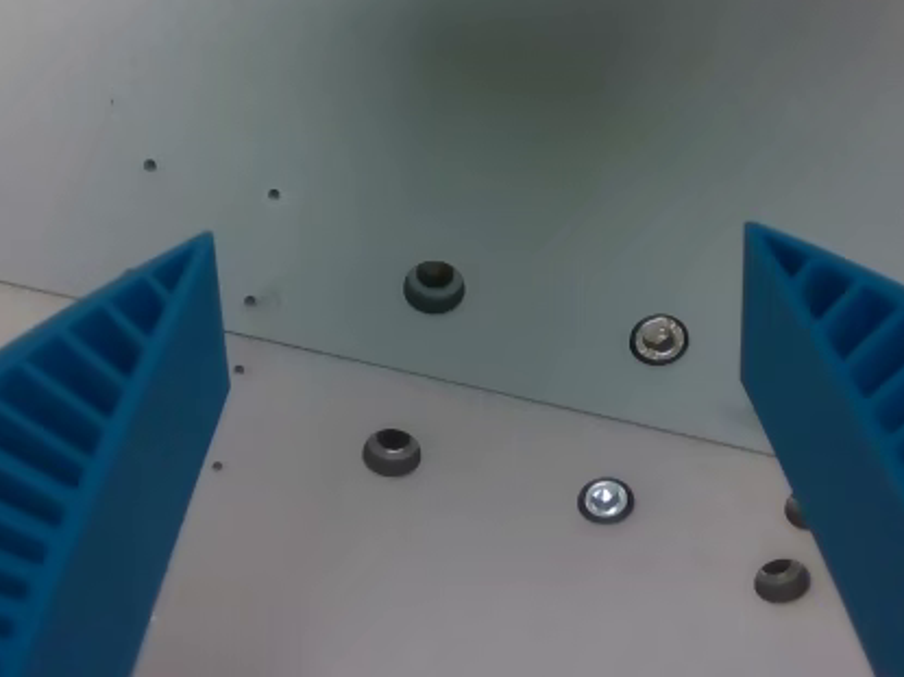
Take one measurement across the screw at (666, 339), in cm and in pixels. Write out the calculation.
True span: about 1.7 cm
Edges: (630, 339), (687, 339)
Apparent span = 687 - 630 = 57 px
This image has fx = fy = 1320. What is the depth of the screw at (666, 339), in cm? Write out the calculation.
Depth = focal length * true span / apparent span = 1320 * 1.7 / 57 = 39.4 cm
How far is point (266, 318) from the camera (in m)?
0.398
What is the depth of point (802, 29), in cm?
36.1
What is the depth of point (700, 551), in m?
0.433
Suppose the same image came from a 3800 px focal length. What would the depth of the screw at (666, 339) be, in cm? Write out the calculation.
Depth = focal length * true span / apparent span = 3800 * 1.7 / 57 = 113.3 cm
